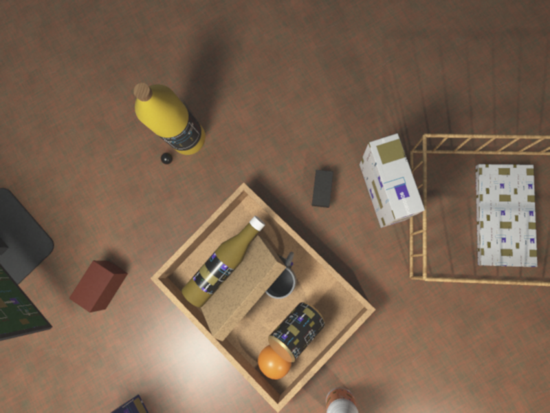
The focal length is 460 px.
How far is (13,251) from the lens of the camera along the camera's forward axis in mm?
1147

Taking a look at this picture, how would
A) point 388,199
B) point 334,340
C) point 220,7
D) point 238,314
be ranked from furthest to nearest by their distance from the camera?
point 220,7 → point 334,340 → point 238,314 → point 388,199

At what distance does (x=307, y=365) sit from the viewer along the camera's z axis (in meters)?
1.057

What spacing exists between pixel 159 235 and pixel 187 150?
0.217 metres

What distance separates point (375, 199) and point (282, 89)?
1.188ft

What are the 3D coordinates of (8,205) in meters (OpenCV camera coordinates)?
(-0.668, -0.003, 1.164)

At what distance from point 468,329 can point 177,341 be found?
2.183ft

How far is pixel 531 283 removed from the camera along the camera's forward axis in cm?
90.4

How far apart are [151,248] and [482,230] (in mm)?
771

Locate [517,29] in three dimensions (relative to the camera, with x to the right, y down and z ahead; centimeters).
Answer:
(58.3, -42.6, 111.6)

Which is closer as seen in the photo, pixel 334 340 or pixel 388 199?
pixel 388 199

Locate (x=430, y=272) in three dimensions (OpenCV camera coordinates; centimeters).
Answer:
(35.6, 15.2, 106.1)

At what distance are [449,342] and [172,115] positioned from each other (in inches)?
30.50

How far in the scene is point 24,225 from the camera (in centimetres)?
115.3

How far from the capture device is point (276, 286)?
42.55 inches

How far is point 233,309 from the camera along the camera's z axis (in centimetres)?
96.4

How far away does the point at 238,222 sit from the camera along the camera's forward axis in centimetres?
111.3

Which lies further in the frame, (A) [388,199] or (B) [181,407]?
(B) [181,407]

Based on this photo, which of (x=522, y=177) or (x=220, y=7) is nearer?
(x=522, y=177)

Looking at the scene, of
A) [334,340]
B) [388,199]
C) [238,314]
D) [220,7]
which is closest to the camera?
[388,199]

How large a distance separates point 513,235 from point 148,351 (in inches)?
34.55

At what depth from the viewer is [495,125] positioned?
1.091m

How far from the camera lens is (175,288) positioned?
3.581ft
